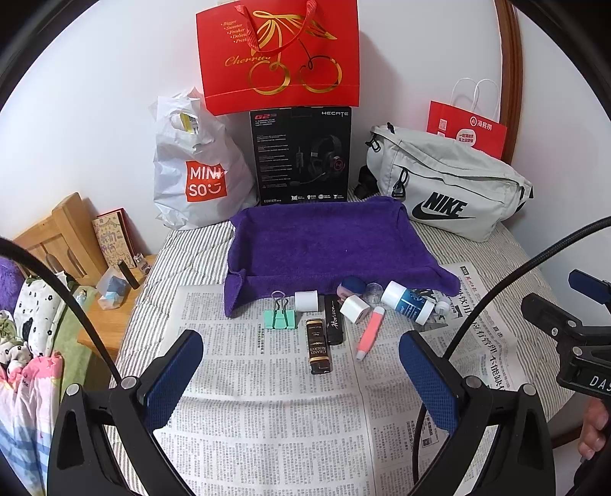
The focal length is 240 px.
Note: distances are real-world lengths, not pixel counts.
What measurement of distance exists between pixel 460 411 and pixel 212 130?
0.463 metres

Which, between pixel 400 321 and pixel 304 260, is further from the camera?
pixel 304 260

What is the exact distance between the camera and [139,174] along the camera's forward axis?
21.01 inches

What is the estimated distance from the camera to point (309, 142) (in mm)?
443

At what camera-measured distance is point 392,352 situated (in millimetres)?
274

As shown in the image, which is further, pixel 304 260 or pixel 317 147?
pixel 317 147

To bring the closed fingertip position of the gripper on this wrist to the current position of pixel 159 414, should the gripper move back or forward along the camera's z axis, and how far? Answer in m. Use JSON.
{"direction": "back", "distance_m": 0.071}

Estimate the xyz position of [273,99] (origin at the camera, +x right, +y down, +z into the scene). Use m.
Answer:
(-0.054, -0.322, 0.368)

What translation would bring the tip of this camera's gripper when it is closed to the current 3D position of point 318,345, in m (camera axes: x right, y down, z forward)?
(0.021, 0.065, 0.150)

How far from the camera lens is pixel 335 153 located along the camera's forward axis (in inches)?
18.18

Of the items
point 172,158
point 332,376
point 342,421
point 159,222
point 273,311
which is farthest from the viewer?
point 159,222

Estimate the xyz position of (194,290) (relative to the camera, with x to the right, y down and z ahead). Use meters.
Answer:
(-0.177, 0.041, 0.361)

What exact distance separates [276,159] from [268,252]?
210mm

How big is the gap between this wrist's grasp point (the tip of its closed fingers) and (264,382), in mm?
168

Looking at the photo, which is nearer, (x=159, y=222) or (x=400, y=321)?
(x=400, y=321)

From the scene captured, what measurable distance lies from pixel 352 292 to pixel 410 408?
0.176m

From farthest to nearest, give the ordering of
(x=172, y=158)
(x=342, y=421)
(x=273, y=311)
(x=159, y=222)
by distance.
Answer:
(x=159, y=222) > (x=172, y=158) > (x=273, y=311) > (x=342, y=421)

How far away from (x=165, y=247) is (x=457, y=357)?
582 millimetres

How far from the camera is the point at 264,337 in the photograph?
0.305 metres

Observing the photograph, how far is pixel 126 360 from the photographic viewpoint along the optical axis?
26.6 cm

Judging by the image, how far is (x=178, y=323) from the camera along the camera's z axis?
31.7cm

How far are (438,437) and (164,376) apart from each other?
0.287 meters

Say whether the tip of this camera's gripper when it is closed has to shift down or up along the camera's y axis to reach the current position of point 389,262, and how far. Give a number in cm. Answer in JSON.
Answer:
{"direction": "up", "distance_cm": 4.2}

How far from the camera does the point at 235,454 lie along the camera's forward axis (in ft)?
0.609

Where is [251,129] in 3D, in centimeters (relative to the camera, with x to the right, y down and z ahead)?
(-11.3, -30.9, 45.6)

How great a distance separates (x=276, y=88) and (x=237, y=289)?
0.373 metres

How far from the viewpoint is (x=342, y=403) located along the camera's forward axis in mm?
231
